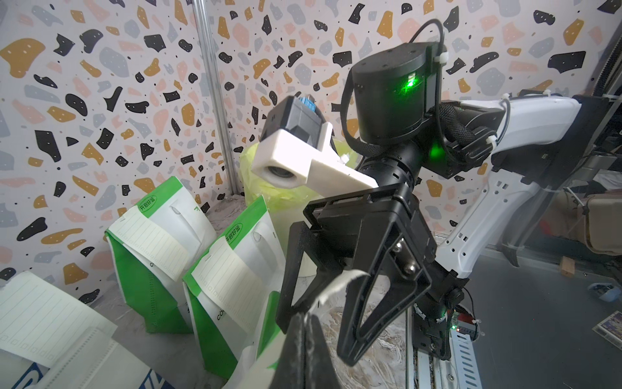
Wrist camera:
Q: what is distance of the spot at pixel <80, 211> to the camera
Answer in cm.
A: 49.9
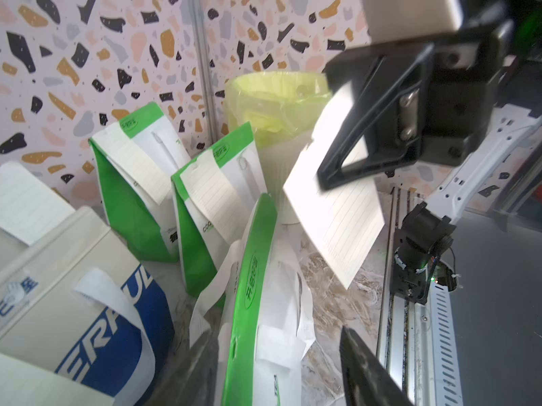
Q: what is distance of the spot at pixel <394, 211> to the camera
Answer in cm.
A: 66.7
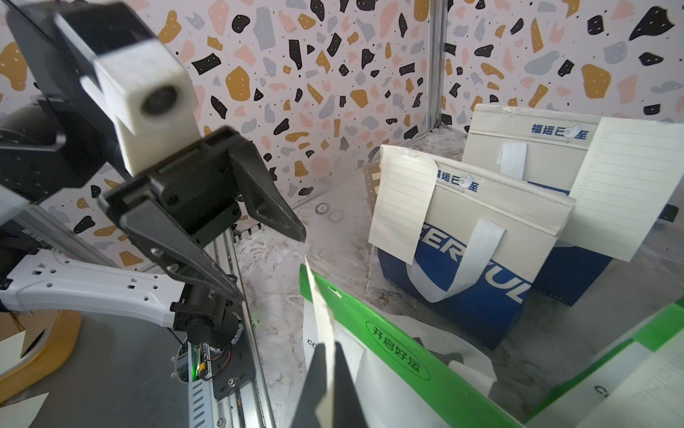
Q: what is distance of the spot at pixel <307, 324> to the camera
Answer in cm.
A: 24.9
